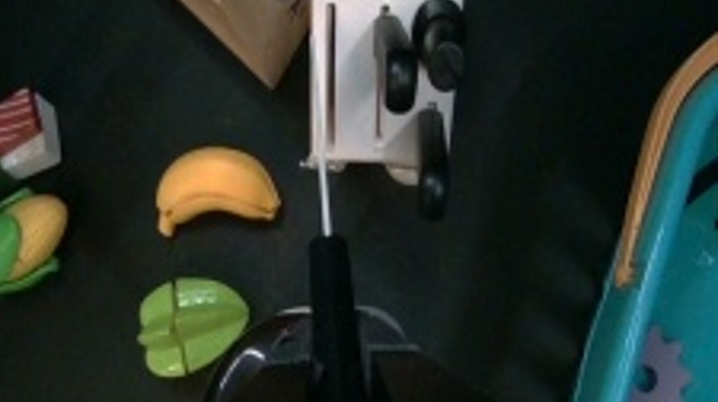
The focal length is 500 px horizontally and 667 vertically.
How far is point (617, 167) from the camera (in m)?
0.326
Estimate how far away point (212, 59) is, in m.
0.374
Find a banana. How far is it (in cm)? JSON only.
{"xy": [202, 180], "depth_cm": 34.1}
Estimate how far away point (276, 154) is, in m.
0.363
